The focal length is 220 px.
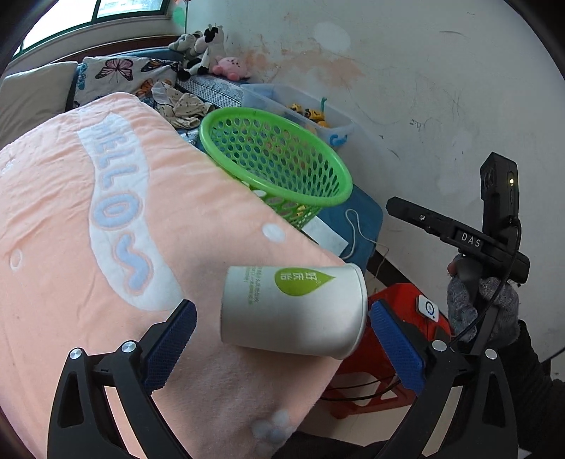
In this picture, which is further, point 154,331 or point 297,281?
point 297,281

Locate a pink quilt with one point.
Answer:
[88, 247]

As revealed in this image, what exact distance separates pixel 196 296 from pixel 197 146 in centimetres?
77.4

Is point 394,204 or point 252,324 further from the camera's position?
point 394,204

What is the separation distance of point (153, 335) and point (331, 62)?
106.7cm

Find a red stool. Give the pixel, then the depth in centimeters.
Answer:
[401, 297], 50.7 centimeters

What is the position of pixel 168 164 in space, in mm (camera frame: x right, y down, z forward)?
(-138, -93, 230)

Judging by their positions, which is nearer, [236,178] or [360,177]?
[236,178]

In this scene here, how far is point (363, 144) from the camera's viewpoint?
0.844 m

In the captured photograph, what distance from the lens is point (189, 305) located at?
103mm

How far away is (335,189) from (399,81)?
0.696 m

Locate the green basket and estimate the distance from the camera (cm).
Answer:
(278, 159), 46.7 cm

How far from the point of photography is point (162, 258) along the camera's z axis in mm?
165

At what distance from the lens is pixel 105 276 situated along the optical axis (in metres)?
0.134

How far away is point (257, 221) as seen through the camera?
220mm

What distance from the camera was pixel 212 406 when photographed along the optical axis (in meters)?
0.110

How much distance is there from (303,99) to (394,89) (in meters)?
0.428

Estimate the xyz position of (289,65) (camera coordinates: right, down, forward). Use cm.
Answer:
(4.0, -85.3, 80.6)

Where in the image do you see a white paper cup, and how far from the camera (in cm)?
[292,311], 10.9 cm

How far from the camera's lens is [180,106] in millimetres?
815

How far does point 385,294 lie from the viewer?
56.7cm
